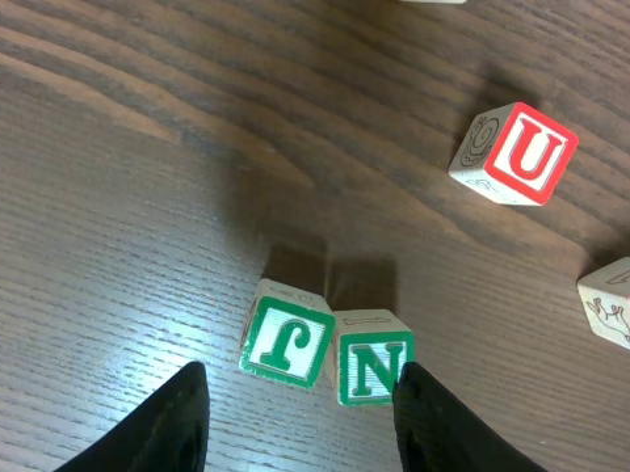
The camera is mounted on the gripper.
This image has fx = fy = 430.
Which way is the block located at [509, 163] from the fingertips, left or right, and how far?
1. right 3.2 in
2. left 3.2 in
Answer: 1
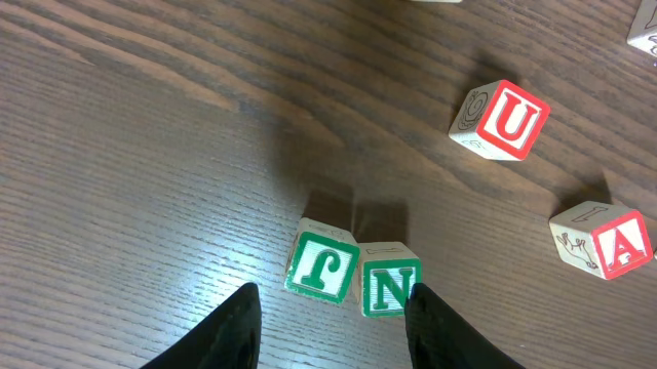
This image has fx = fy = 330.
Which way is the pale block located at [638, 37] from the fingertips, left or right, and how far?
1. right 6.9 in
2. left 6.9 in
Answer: 1
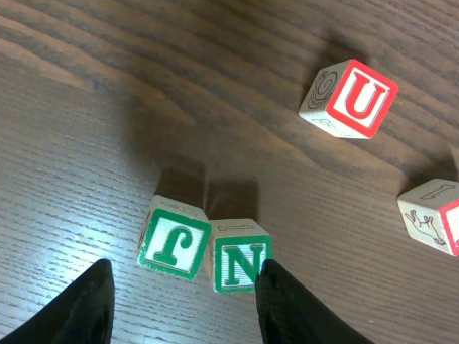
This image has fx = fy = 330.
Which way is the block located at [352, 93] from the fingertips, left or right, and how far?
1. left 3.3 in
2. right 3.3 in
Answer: 2
